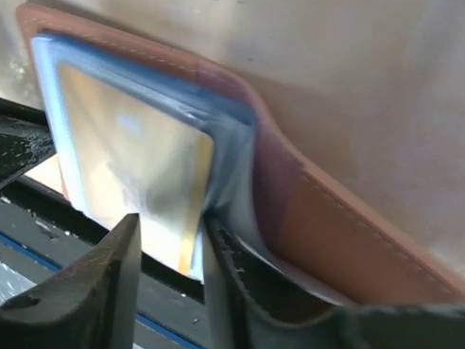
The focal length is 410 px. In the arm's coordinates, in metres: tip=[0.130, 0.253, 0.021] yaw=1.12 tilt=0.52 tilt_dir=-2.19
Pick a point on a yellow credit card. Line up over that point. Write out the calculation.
Yellow credit card: at (139, 172)
Spot straight below the gripper: (171, 219)
Offset right in the picture ≈ -0.011 m
Offset up in the picture ≈ 0.020 m
Picture right, in the arm's axes = (cos(yaw), sin(yaw)) = (cos(1.12), sin(1.12)) = (0.436, 0.900)
Picture up, in the arm's axes = (-sin(yaw), cos(yaw)) = (-0.900, 0.436)
Move = offset right × picture right + offset up × picture up = -0.011 × (0.436, 0.900) + 0.020 × (-0.900, 0.436) = (-0.023, -0.001) m
Target = tip + move = (0.130, 0.253) + (-0.023, -0.001) = (0.107, 0.252) m
Distance to move = √((-0.023)² + (-0.001)²) = 0.023 m
Lined up before the move (within 0.02 m)? 0.023 ≥ 0.02, so no
